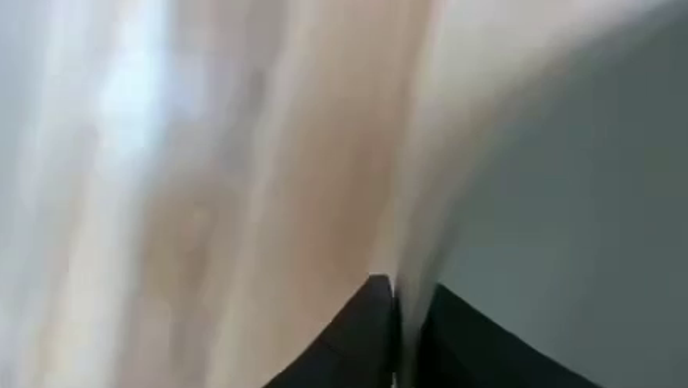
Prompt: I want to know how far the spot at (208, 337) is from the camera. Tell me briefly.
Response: Estimated at 15.5 cm.

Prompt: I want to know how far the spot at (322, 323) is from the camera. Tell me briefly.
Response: Estimated at 15.8 cm.

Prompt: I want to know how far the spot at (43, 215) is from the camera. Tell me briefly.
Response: Estimated at 14.6 cm.

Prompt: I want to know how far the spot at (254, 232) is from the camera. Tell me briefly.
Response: Estimated at 15.4 cm.

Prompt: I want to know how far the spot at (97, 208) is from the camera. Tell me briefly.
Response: Estimated at 14.8 cm.

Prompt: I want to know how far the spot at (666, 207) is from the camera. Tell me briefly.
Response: Estimated at 11.8 cm.

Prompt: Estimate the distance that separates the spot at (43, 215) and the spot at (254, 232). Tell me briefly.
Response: Roughly 6.1 cm.

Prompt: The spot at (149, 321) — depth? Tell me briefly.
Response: Roughly 15.3 cm.

